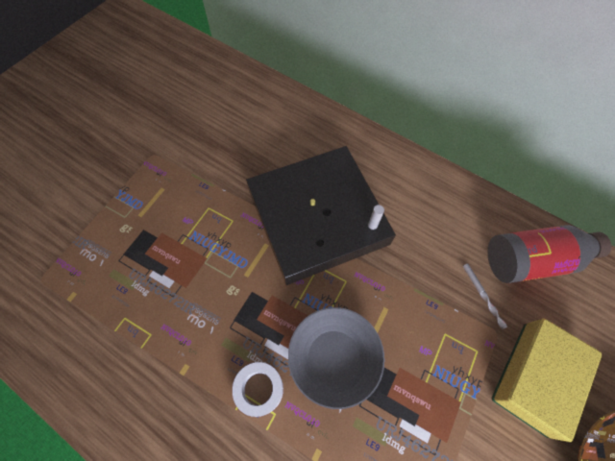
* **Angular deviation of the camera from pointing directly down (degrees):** 24
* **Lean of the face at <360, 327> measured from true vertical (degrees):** 37
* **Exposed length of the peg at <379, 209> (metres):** 0.04
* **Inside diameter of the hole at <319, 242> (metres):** 0.01
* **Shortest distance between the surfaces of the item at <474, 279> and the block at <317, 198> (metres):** 0.09
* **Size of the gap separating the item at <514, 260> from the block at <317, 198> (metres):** 0.12
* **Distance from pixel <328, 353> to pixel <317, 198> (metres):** 0.18
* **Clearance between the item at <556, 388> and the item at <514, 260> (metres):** 0.04
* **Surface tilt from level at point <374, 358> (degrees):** 53
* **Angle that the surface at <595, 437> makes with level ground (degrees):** 48
